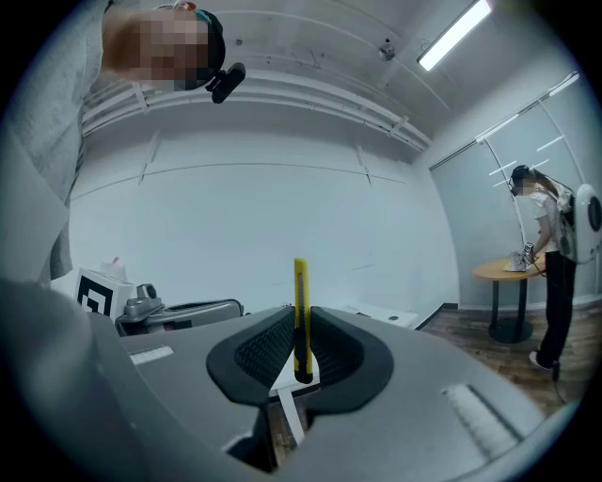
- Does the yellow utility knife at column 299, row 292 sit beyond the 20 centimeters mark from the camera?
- no
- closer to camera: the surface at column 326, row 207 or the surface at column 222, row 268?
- The surface at column 222, row 268, I think.
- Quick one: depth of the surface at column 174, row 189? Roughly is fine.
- Approximately 94 centimeters.
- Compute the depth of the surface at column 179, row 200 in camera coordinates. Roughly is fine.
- 94 centimeters, roughly.
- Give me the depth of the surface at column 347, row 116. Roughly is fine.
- About 129 centimeters from the camera.
